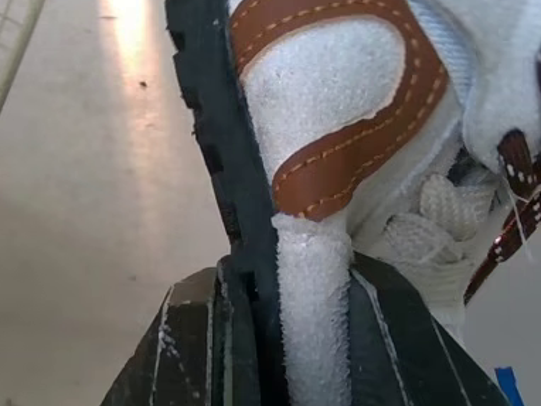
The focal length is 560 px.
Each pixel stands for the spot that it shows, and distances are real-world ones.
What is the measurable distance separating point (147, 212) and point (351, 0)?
0.24m

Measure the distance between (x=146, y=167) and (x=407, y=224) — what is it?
0.848 ft

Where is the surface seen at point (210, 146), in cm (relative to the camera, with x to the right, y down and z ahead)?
(-1.0, -0.9, 9.5)

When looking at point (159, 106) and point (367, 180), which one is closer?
point (367, 180)

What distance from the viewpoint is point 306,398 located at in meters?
0.08

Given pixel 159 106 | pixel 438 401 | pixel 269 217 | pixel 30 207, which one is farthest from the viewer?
pixel 159 106

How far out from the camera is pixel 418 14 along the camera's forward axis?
0.277ft

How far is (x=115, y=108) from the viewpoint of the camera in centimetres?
35.0

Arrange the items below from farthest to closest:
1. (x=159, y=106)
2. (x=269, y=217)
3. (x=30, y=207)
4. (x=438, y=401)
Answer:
(x=159, y=106) > (x=30, y=207) > (x=269, y=217) > (x=438, y=401)

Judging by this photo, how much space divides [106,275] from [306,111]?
0.21 m

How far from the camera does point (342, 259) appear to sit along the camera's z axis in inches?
3.23

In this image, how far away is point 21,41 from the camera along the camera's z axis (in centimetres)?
20.4

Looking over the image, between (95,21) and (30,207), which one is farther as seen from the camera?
(95,21)

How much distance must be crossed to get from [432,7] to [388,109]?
0.051 feet

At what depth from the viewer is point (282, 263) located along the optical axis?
83 mm

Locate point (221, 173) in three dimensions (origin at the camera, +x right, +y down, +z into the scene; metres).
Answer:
(-0.008, -0.005, 0.093)

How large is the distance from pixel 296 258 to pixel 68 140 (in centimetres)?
25.8

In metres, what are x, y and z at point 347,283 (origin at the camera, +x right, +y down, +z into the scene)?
(0.011, 0.012, 0.082)

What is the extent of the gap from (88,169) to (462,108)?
0.25 metres

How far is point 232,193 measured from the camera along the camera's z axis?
9.1cm

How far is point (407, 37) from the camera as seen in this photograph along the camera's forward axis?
85mm

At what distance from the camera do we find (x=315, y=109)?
8.4 centimetres

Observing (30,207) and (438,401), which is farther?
(30,207)
